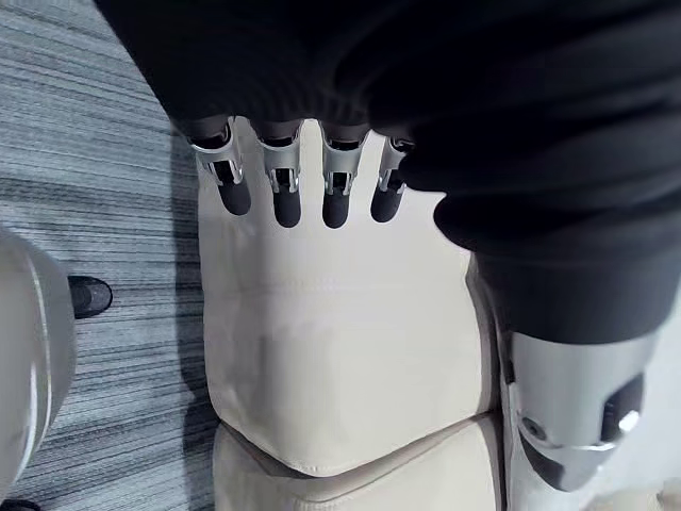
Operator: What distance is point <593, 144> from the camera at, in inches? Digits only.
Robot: 2.0
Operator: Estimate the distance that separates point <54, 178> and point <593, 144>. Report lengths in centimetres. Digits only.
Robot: 65.1
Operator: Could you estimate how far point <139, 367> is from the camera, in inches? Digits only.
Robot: 21.1
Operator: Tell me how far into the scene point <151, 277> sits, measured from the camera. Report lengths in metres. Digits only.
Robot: 0.544
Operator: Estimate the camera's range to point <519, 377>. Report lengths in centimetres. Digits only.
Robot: 8.8
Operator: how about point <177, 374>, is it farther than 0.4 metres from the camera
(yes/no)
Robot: yes
